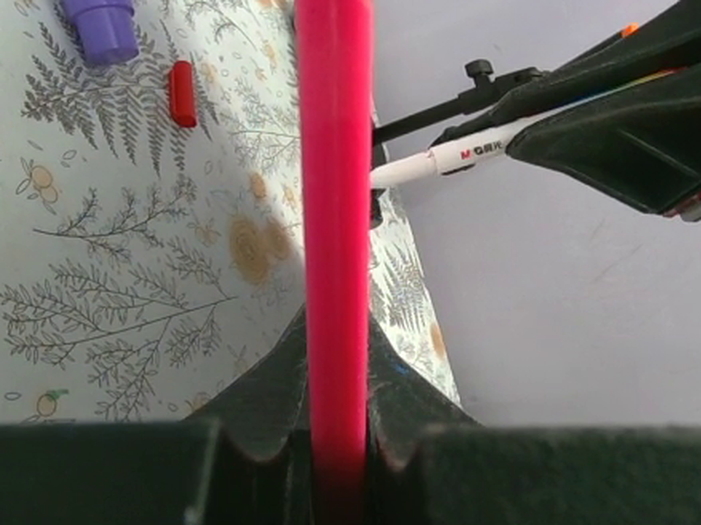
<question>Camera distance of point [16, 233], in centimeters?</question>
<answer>I'd say 23.8 cm.</answer>
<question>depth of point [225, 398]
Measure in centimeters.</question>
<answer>9.0 cm or so.</answer>
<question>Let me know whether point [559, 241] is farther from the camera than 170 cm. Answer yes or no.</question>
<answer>No.</answer>
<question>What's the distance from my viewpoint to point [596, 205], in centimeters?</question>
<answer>Its depth is about 70.8 cm.</answer>
